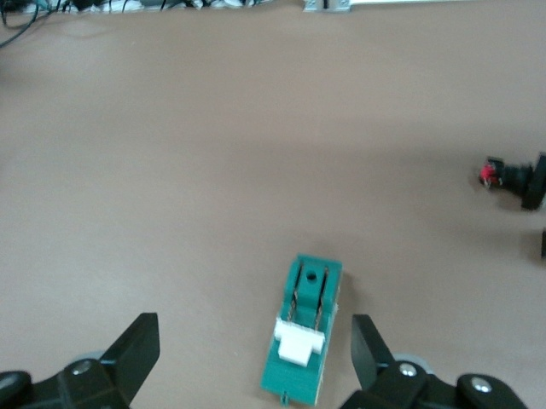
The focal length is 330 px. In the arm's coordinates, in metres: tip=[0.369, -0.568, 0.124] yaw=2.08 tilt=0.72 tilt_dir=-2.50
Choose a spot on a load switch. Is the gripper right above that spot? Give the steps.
Load switch: at (304, 336)
Spot straight below the gripper: (281, 371)
Offset right in the picture ≈ 0.020 m
Offset up in the picture ≈ 0.022 m
Picture right, in the arm's axes = (cos(yaw), sin(yaw)) = (cos(2.08), sin(2.08)) = (-0.487, 0.873)
Picture up, in the arm's axes = (-sin(yaw), cos(yaw)) = (-0.873, -0.487)
Move = offset right · picture right + offset up · picture up = 0.020 · (-0.487, 0.873) + 0.022 · (-0.873, -0.487) = (-0.029, 0.007) m
New position = tip + move = (0.369, -0.568) + (-0.029, 0.007) = (0.340, -0.561) m
Length of the move = √((-0.029)² + 0.007²) = 0.030 m
Lined up (within 0.02 m)? 0.030 ≥ 0.02, so no
